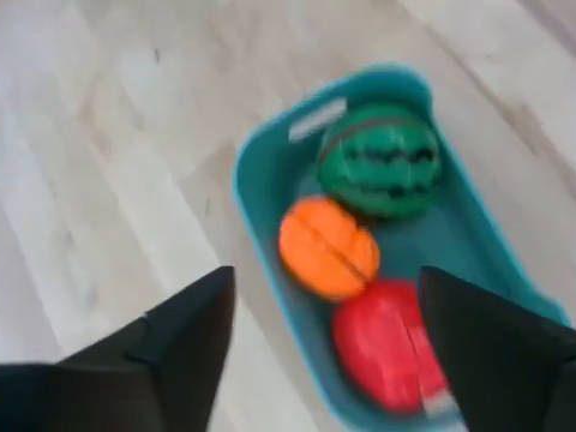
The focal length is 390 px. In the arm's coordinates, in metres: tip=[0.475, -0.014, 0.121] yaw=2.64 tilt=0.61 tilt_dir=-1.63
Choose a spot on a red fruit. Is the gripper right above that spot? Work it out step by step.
Red fruit: at (383, 347)
Going straight down, the gripper lands at: (364, 291)
Gap right in the image ≈ 0.008 m
Gap up in the image ≈ -0.024 m
Image right, in the arm's axes = (cos(yaw), sin(yaw)) = (cos(2.64), sin(2.64)) = (-0.877, 0.481)
Image up, in the arm's axes = (-sin(yaw), cos(yaw)) = (-0.481, -0.877)
Move = gap right × image right + gap up × image up = 0.008 × (-0.877, 0.481) + (-0.024) × (-0.481, -0.877) = (0.005, 0.025) m
Goal = tip + move = (0.475, -0.014) + (0.005, 0.025) = (0.480, 0.011) m
Length of the move = √(0.005² + 0.025²) = 0.025 m
Lined up (within 0.02 m)? 0.025 ≥ 0.02, so no
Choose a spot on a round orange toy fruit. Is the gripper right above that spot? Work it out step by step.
Round orange toy fruit: at (330, 252)
Going straight down, the gripper lands at: (364, 291)
Gap right in the image ≈ -0.014 m
Gap up in the image ≈ 0.016 m
Image right, in the arm's axes = (cos(yaw), sin(yaw)) = (cos(2.64), sin(2.64)) = (-0.877, 0.481)
Image up, in the arm's axes = (-sin(yaw), cos(yaw)) = (-0.481, -0.877)
Move = gap right × image right + gap up × image up = -0.014 × (-0.877, 0.481) + 0.016 × (-0.481, -0.877) = (0.005, -0.021) m
Goal = tip + move = (0.475, -0.014) + (0.005, -0.021) = (0.480, -0.035) m
Length of the move = √(0.005² + (-0.021)²) = 0.022 m
Lined up (within 0.02 m)? 0.022 ≥ 0.02, so no
